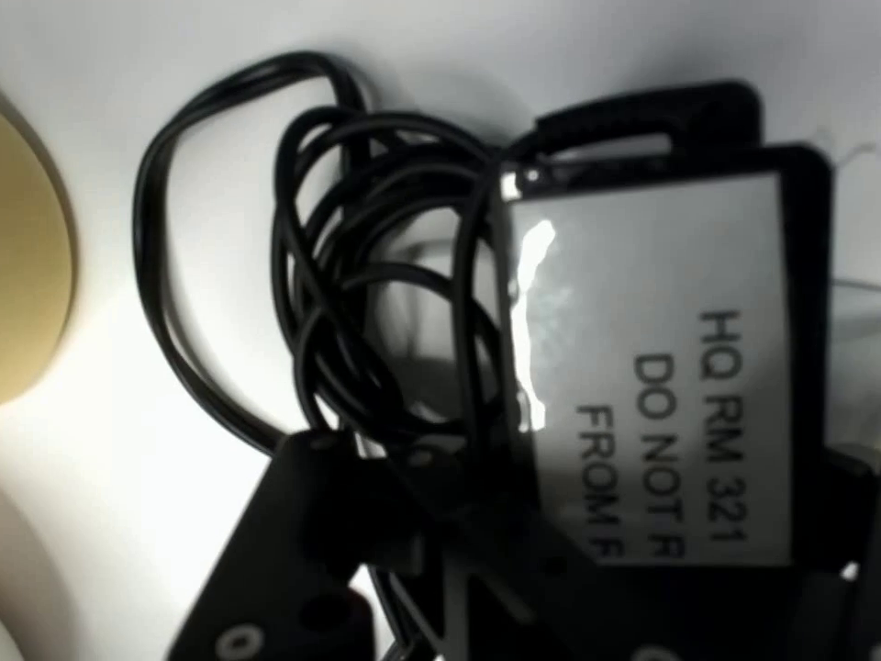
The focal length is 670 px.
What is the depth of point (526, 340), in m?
0.114
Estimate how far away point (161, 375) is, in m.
0.182
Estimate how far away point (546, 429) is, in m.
0.117
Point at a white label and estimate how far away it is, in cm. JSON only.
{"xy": [648, 269], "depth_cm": 10.8}
